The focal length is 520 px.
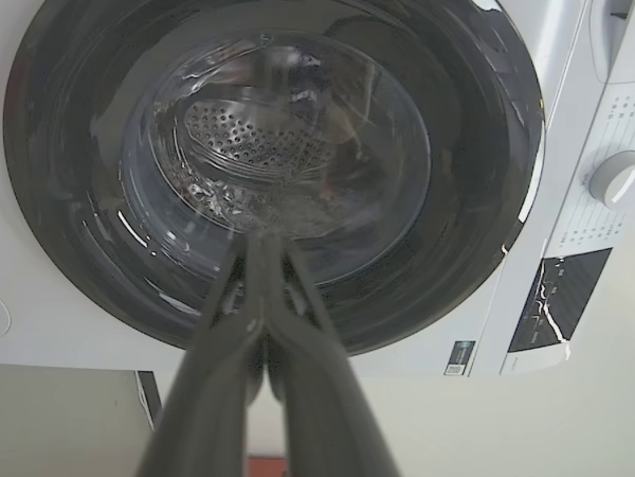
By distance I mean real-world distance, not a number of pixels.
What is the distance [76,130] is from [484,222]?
40.0 centimetres

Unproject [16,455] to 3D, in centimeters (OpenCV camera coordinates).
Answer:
(-52.2, 37.6, 89.1)

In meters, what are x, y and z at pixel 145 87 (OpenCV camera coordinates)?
(-0.157, -0.136, 0.446)

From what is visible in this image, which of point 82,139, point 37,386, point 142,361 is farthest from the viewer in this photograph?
point 37,386

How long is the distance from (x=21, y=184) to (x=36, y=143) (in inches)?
2.02

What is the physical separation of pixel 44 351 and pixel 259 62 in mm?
482

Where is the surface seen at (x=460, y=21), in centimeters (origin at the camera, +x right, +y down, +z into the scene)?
(11.2, -17.0, 40.0)

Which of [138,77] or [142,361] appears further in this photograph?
[142,361]

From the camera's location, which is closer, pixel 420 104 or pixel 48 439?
pixel 420 104

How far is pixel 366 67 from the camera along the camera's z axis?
455 millimetres

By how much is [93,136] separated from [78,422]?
861 mm

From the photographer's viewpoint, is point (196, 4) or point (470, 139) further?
point (470, 139)

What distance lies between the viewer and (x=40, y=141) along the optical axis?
44.5 centimetres

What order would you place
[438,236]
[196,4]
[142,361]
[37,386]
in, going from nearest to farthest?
[196,4], [438,236], [142,361], [37,386]

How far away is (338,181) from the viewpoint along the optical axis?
0.552 meters

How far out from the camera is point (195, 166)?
21.04 inches

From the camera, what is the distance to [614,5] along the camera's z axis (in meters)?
0.425

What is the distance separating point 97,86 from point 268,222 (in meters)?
0.236

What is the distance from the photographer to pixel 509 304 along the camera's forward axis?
2.107 ft

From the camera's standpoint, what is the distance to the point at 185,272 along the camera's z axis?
58.5 cm

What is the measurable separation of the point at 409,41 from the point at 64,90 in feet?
0.976

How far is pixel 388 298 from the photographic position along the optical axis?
584mm

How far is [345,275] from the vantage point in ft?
1.967
